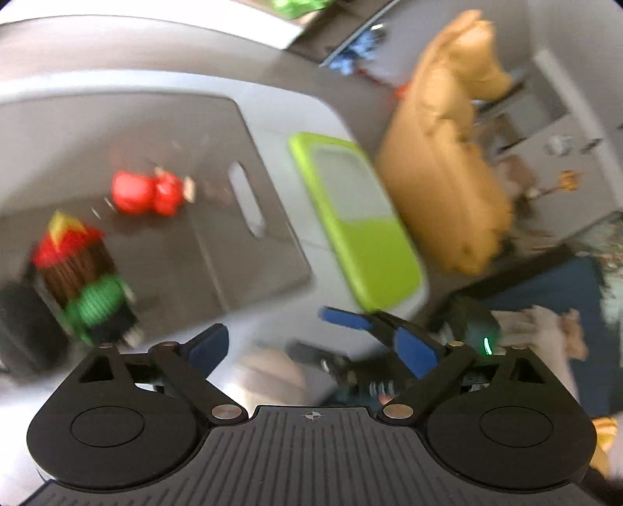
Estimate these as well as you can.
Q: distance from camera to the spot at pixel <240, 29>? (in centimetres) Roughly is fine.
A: 155 centimetres
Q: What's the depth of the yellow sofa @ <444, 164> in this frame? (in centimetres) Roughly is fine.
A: 88 centimetres
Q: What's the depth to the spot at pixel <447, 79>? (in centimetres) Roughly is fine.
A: 94 centimetres
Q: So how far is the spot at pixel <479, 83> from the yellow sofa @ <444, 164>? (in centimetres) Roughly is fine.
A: 65 centimetres
